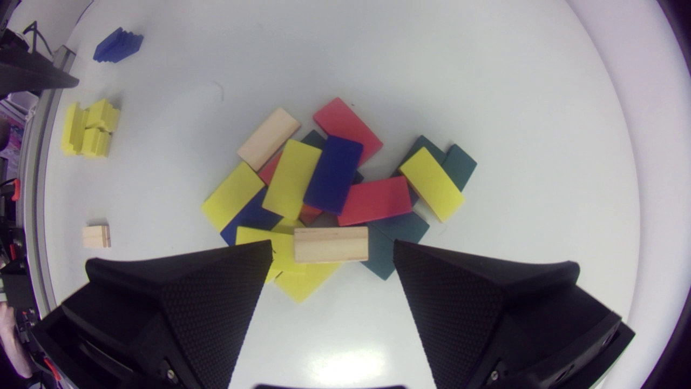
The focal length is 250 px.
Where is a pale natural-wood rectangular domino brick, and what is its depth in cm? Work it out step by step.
Pixel: (279, 126)
Endpoints: (246, 162), (289, 115)
Span in the image = √((289 - 246)² + (162 - 115)²) = 64 px
Actual span ≈ 3.9 cm
Distance = focal length · actual span / span in the image = 250 · 3.9 / 64 = 15.2 cm
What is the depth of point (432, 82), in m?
0.158
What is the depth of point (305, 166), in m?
0.136
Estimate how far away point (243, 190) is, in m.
0.141
